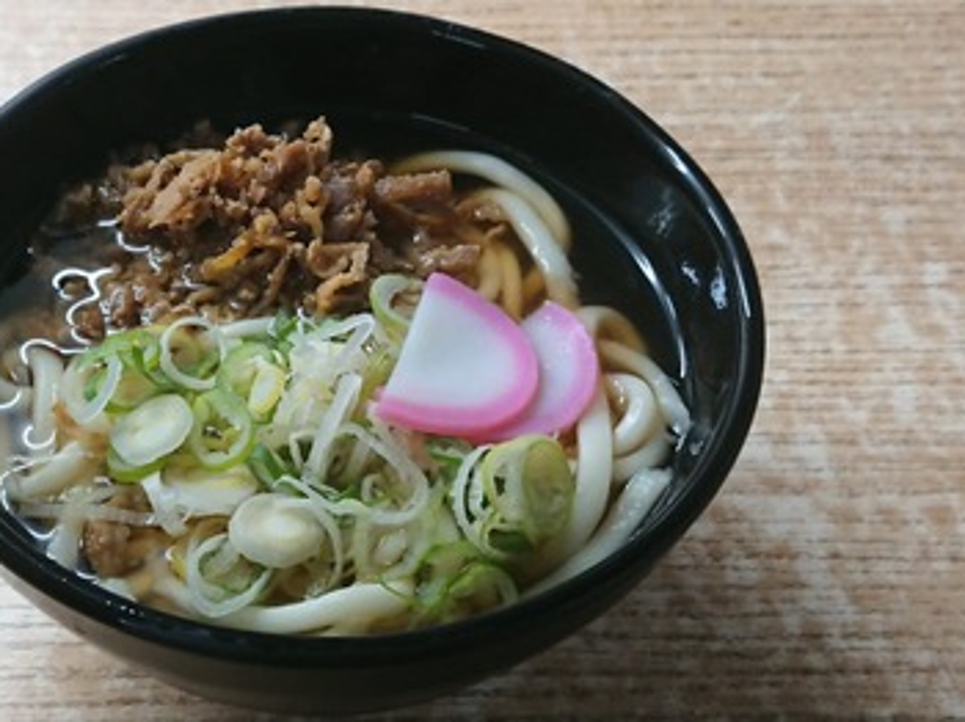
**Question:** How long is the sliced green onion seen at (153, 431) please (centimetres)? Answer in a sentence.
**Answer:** It comes to about 1.7 centimeters.

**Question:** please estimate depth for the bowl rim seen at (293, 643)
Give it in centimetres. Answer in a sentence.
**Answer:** The depth is 39.3 centimeters.

